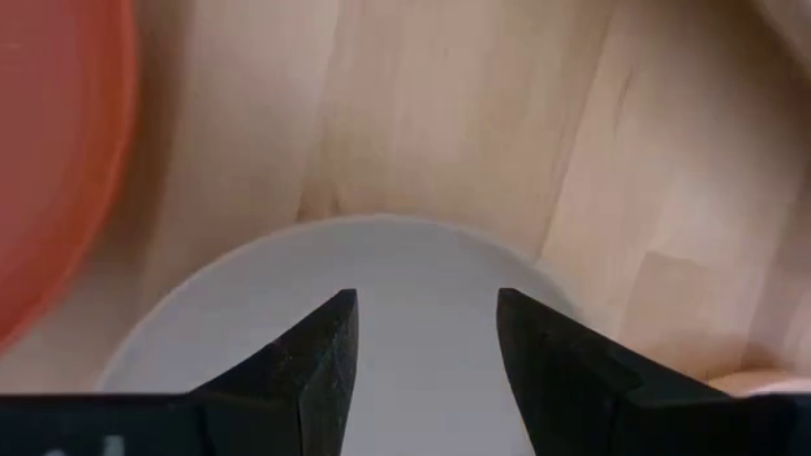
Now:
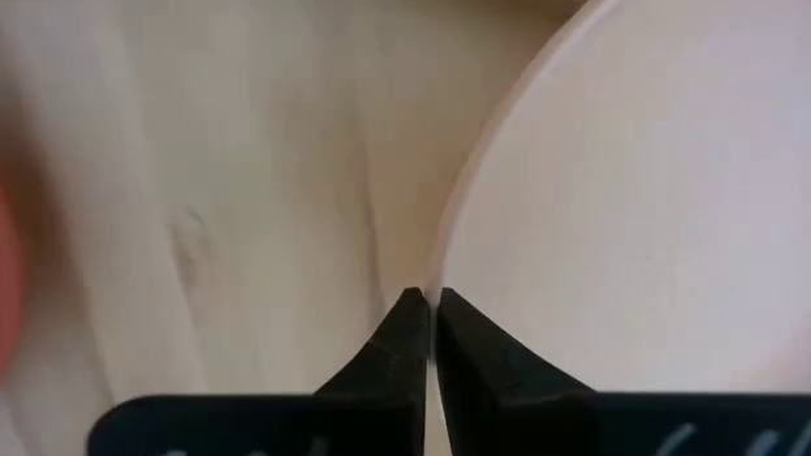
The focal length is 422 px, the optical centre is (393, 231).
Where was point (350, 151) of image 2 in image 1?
[542, 189]
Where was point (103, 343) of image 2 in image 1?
[136, 335]
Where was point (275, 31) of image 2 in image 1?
[522, 18]
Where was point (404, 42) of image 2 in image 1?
[644, 88]
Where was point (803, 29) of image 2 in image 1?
out of view
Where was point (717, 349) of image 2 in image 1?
out of view
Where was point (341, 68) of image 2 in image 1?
[572, 90]
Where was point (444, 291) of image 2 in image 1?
on the gripper
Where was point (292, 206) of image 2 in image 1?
[452, 231]
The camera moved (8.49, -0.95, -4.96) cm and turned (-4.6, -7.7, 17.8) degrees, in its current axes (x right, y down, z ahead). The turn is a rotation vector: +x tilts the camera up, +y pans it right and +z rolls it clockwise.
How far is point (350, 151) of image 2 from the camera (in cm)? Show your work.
Match in image 1: (542, 189)
Lens distortion: small
With the camera's turn undone = (542, 189) rotated by (4.6, 7.7, -17.8) degrees = (584, 95)
Disparity in x = 584 - 350 = 234 px
Pixels from centre = 584 - 393 = 191 px
Depth = (focal length * move right - pixels from centre * move ahead) / disparity = (422 * 8.49 - 191 * (-4.96)) / 234 = (3582.78 - (-947.36)) / 234 = 4530.14 / 234 = 19.4 cm
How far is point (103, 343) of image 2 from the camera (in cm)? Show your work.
Match in image 1: (136, 335)
Lens distortion: small
With the camera's turn undone = (136, 335) rotated by (4.6, 7.7, -17.8) degrees = (246, 354)
Disparity in x = 246 - 103 = 143 px
Pixels from centre = 246 - 393 = -147 px
Depth = (focal length * move right - pixels from centre * move ahead) / disparity = (422 * 8.49 - (-147) * (-4.96)) / 143 = (3582.78 - 729.12) / 143 = 2853.66 / 143 = 20.0 cm
